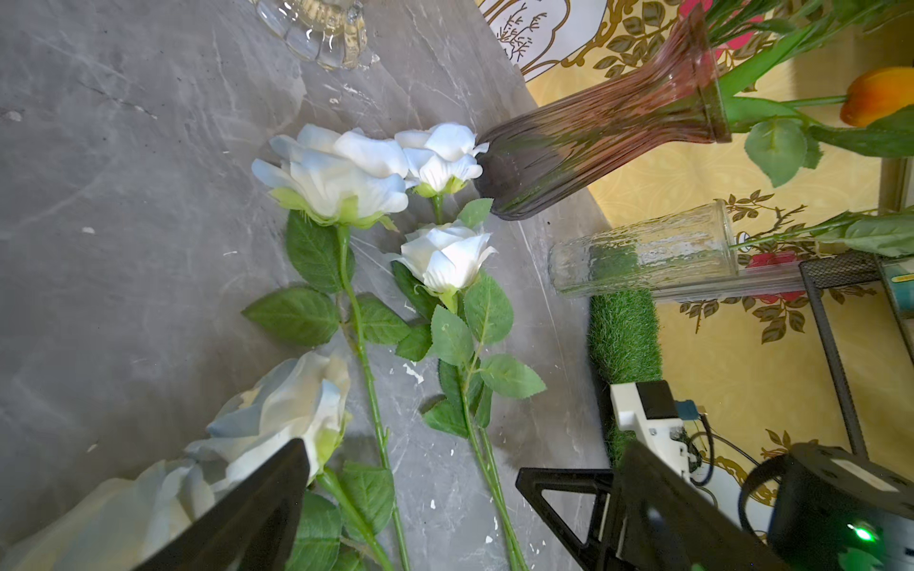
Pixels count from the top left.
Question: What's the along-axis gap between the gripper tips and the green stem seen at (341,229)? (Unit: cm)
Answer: 14.1

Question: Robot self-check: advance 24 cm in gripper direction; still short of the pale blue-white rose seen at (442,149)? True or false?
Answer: False

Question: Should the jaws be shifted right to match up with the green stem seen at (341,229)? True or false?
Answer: False

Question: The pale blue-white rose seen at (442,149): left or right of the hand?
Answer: left

